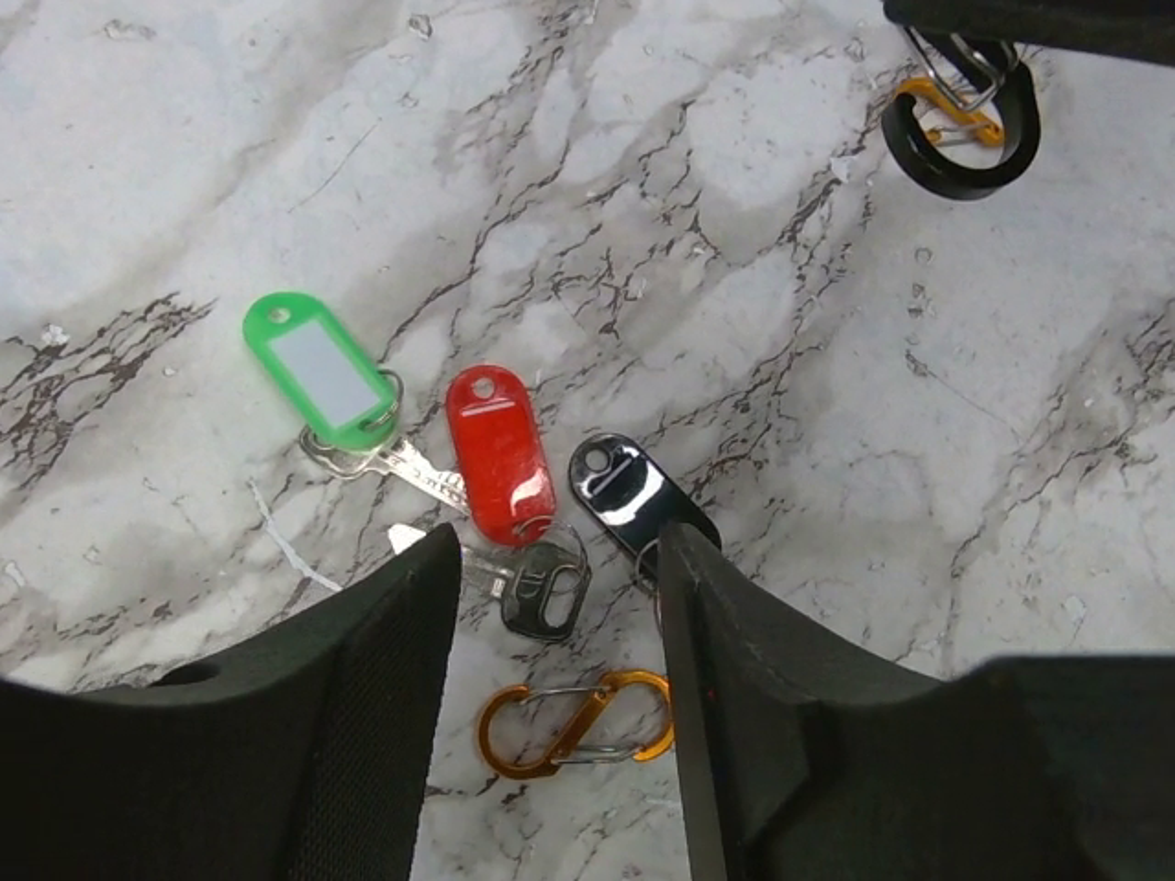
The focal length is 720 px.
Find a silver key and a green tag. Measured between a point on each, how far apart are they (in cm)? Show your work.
Silver key: at (397, 459), depth: about 18.7 cm
Green tag: at (349, 402), depth: about 18.0 cm
Gap in the image plane: about 1.8 cm
Depth gap = 18.7 - 18.0 = 0.7 cm
Straight-line distance = sqrt(gap in the image plane^2 + depth gap^2) = sqrt(1.8^2 + 0.7^2) = 1.9 cm
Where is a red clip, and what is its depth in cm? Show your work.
Location: (487, 404)
Edges: (477, 368), (524, 543)
Apparent span = sqrt((524 - 477)^2 + (543 - 368)^2) = 181 px
True span: about 4.8 cm
Distance = focal length * true span / apparent span = 720 * 4.8 / 181 = 19.1 cm
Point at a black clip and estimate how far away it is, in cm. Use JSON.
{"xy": [988, 65], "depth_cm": 9.6}
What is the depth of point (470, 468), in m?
0.18
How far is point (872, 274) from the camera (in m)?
0.22
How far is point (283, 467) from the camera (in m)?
0.18
